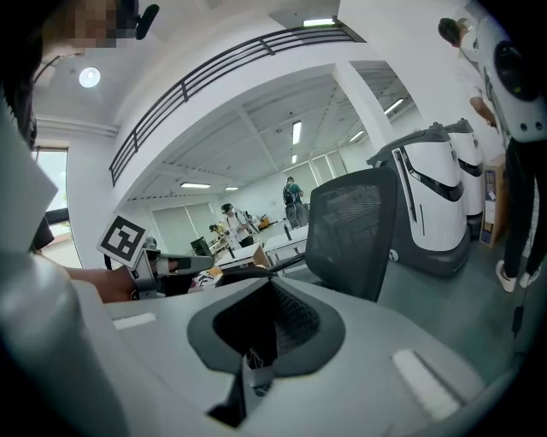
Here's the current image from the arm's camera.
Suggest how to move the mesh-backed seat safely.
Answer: Hold its frame and push slowly.
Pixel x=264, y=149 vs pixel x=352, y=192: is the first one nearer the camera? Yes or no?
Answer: no
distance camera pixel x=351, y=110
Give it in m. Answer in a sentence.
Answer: Measured from the camera, pixel x=351, y=110 is 2.65 metres away.
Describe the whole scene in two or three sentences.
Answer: A fisheye view shows a bright, white-walled room with a railed upper level and cluttered tables. A mesh-backed office chair stands near the middle, with large white and black machines to its right. Several people are around the room, some in the background and one standing at the right edge.
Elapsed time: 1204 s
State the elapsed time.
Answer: 1204 s
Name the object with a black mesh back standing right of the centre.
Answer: An office chair.
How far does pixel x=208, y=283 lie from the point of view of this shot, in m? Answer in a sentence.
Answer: Looking through the camera, pixel x=208, y=283 is about 1.87 metres away.
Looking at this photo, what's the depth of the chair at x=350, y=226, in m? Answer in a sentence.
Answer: In camera coordinates, the chair at x=350, y=226 has a depth of 0.35 metres.
